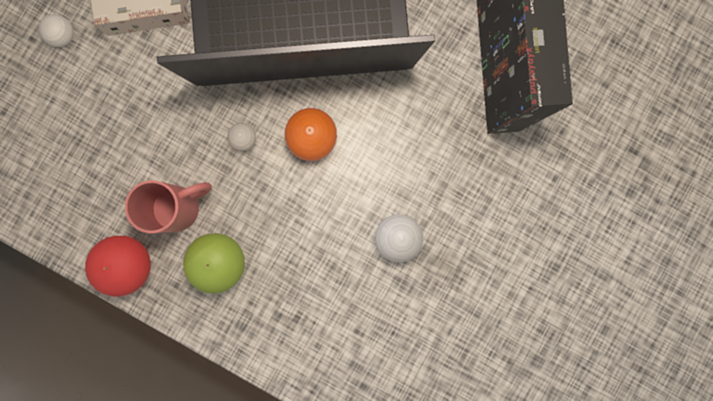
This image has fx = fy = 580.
estimated 3D distance, the mug near (160,206) to the ball near (399,238) - 34.4 centimetres
point (395,11) observed depth - 84.3 centimetres
point (352,150) distance to camera - 84.5 centimetres
the laptop near (295,29) distance to camera - 83.7 centimetres
more remote of point (241,11) and point (566,94) - Point (241,11)
